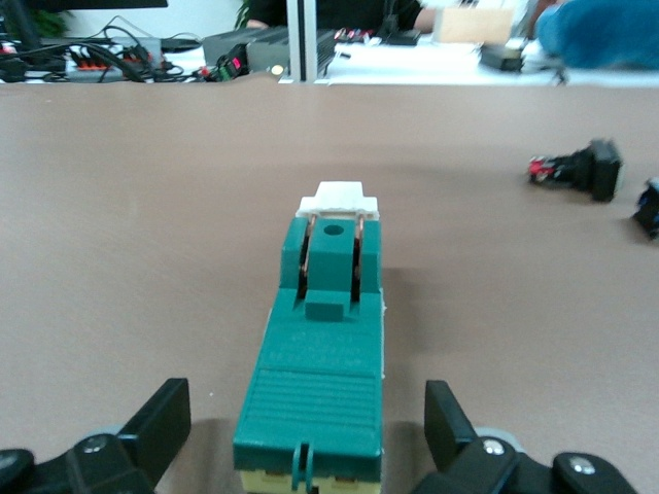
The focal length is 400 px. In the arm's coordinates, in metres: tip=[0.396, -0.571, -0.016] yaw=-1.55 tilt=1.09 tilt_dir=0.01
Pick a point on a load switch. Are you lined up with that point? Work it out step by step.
Load switch: at (318, 371)
Going straight down, the gripper lands at: (307, 402)
Gap right in the image: about 0.006 m
Gap up in the image: about -0.015 m (measured in the arm's xy plane; from this camera angle, the point appears above the landing spot)
Image right, in the arm's axes = (cos(yaw), sin(yaw)) = (cos(-1.55), sin(-1.55)) = (0.021, -1.000)
Image up, in the arm's axes = (-sin(yaw), cos(yaw)) = (1.000, 0.021)
Move = gap right * image right + gap up * image up = 0.006 * (0.021, -1.000) + (-0.015) * (1.000, 0.021) = (-0.015, -0.006) m
Target = tip + move = (0.396, -0.571) + (-0.015, -0.006) = (0.381, -0.577) m
Distance to move = sqrt((-0.015)^2 + (-0.006)^2) = 0.016 m
Lined up (within 0.02 m)? 0.016 < 0.02, so yes
